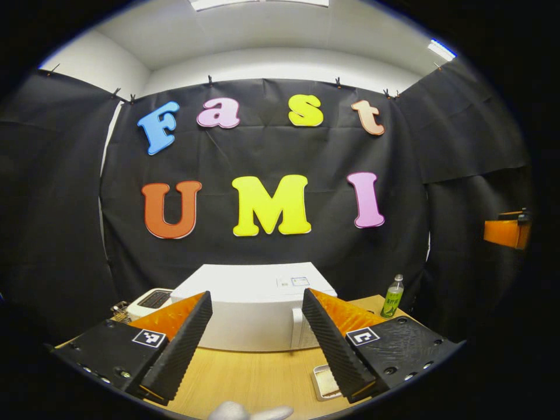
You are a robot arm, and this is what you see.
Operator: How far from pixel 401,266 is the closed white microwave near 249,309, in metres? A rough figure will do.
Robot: 0.79 m
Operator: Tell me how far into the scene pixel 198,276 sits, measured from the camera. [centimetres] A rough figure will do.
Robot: 44 cm
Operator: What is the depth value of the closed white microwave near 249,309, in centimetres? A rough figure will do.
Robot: 33 cm
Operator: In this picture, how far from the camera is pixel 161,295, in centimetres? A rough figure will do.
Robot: 42 cm
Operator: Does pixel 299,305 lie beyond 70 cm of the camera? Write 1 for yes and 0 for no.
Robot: 0
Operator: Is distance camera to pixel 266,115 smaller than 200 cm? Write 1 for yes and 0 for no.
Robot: 1
